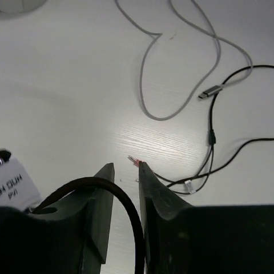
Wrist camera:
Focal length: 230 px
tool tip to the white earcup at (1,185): 7.2 cm
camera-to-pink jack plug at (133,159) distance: 38.3 cm
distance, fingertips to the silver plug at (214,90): 33.2 cm
